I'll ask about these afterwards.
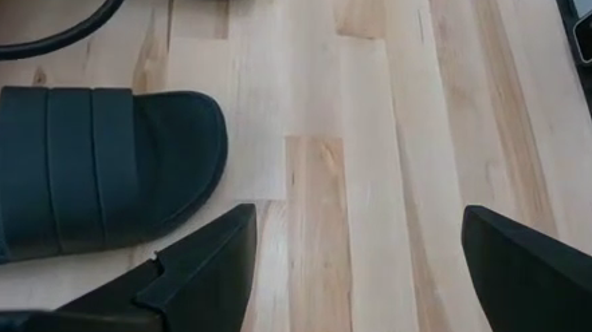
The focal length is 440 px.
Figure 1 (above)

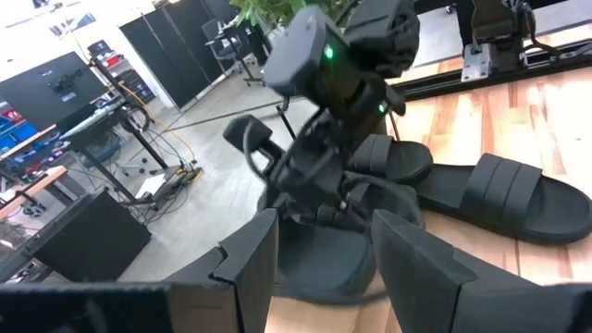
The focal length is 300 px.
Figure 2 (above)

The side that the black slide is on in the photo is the right.
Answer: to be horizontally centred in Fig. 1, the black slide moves right.
